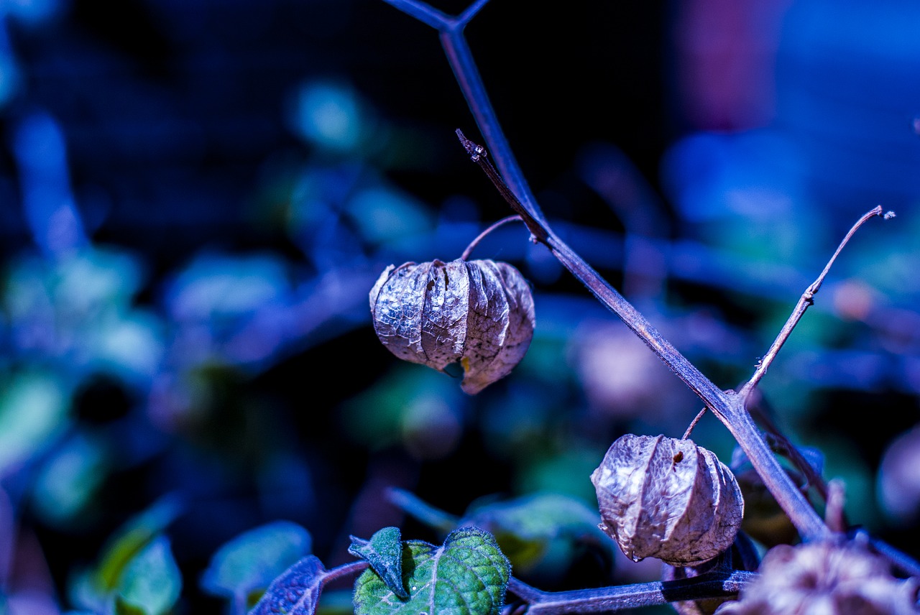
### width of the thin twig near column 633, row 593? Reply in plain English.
Best guess: 4 mm.

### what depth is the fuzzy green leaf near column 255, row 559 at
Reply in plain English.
That's 177 mm.

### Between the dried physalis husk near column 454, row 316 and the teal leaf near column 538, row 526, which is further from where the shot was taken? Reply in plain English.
The teal leaf, I'd say.

